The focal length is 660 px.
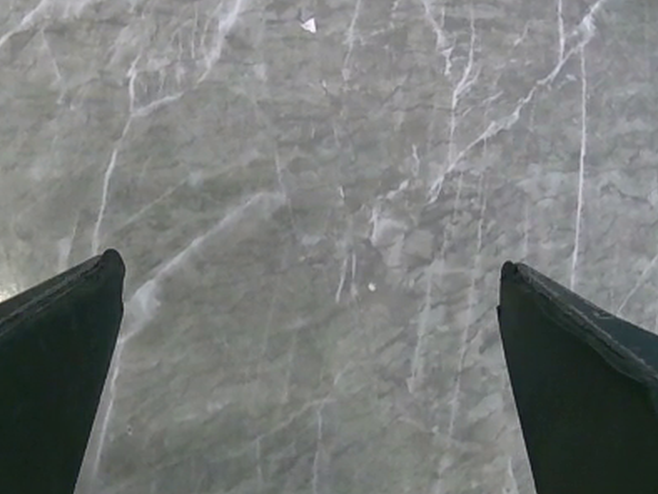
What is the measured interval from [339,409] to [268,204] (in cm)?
11.3

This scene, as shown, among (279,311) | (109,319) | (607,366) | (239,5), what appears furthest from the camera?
(239,5)

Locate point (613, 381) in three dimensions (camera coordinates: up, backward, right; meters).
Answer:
(-0.018, -0.090, 0.039)

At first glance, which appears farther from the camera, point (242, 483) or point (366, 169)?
point (366, 169)

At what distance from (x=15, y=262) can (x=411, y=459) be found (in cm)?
22.0

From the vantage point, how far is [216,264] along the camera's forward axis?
1.087ft

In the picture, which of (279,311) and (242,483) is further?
(279,311)

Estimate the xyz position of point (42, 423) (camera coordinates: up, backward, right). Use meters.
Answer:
(-0.029, -0.112, -0.048)

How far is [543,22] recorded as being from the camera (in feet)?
1.517

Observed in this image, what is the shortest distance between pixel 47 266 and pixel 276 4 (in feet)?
0.642

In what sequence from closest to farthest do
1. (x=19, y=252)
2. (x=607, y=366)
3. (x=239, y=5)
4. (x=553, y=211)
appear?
(x=607, y=366) → (x=19, y=252) → (x=239, y=5) → (x=553, y=211)

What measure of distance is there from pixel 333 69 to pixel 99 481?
249 millimetres

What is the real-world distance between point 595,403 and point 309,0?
0.340 metres

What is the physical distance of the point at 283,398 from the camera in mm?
332

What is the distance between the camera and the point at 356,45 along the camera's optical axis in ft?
1.288

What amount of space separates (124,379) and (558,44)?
0.369 m

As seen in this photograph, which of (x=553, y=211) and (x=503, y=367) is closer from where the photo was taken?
(x=503, y=367)

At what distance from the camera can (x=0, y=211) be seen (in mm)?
297

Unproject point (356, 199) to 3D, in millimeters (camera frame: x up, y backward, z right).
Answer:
(27, -371, 16)

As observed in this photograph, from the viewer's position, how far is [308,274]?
1.149ft

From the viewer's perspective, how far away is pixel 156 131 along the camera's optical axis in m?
0.333

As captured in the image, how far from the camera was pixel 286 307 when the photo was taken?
1.120 feet

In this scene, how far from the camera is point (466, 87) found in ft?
1.378
